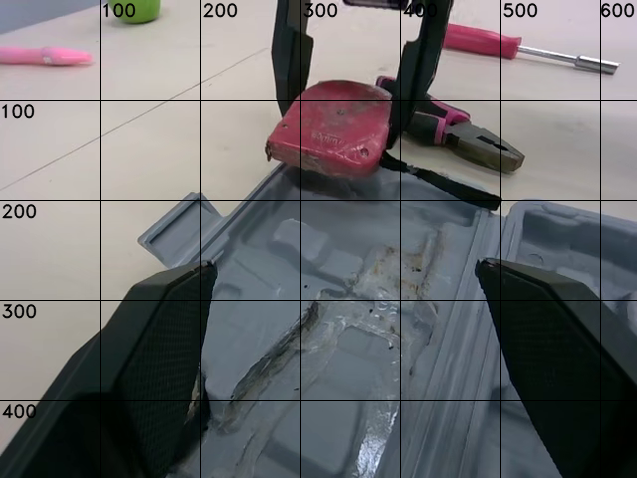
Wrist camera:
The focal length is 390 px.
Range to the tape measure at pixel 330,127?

~20.5 centimetres

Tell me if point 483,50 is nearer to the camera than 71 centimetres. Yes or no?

yes

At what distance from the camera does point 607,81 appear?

~33.9 centimetres

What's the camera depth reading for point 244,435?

~13.1 centimetres

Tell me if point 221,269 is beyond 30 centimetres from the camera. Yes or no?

no

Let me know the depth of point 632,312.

~15.2 centimetres

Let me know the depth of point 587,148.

~26.0 centimetres

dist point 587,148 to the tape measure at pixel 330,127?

~18.3 centimetres

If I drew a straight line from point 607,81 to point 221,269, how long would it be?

~37.0 centimetres

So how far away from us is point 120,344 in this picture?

~6.1 centimetres

